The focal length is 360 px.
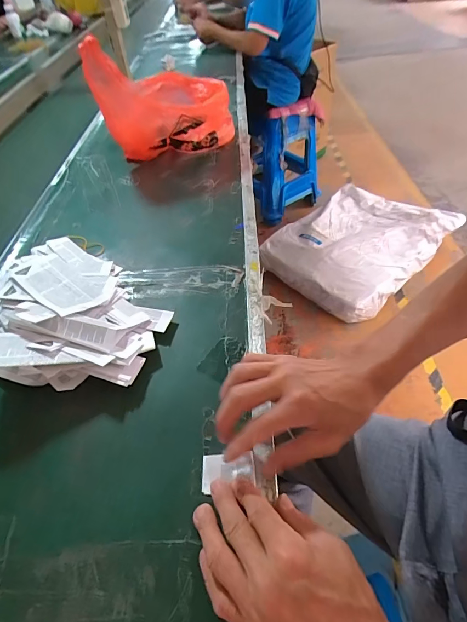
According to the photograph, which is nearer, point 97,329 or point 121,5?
point 97,329

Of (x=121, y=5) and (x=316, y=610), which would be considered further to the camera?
(x=121, y=5)

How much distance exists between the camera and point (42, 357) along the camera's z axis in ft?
1.285

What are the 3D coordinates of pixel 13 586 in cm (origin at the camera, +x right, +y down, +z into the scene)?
(-17.7, 22.2, 29.2)

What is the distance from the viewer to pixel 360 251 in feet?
4.585

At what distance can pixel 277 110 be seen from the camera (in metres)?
1.529

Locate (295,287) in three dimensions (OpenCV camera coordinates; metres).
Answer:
(0.249, -0.096, 1.461)

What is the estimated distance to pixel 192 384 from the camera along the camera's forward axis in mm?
410

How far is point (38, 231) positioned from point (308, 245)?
3.323 ft

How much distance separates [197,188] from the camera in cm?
71.3

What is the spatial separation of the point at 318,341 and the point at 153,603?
1135mm

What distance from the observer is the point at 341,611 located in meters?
0.230

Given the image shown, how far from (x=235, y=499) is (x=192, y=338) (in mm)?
197

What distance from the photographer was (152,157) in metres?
0.782

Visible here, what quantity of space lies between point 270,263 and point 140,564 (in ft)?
4.192

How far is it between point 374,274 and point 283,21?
1.120 meters

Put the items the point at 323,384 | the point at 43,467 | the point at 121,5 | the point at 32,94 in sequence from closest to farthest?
the point at 323,384, the point at 43,467, the point at 121,5, the point at 32,94

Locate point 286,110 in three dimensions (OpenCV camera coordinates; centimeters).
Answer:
(22.7, -86.1, 155.5)

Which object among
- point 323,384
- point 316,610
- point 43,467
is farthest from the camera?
point 43,467

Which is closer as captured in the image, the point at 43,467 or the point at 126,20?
the point at 43,467

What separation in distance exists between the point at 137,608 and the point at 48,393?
228mm

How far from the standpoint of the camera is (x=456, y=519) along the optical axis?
381 mm

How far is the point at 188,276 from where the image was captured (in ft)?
1.731
